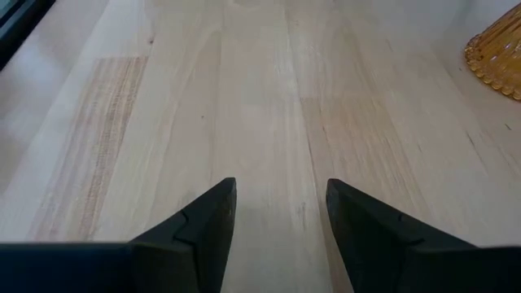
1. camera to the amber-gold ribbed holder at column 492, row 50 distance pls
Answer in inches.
Around 6.1 inches.
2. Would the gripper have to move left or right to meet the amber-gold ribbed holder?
Right.
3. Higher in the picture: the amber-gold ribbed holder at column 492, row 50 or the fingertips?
The amber-gold ribbed holder at column 492, row 50.
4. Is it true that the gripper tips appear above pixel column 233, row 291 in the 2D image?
Yes.
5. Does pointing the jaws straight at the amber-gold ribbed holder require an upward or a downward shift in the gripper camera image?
Up.
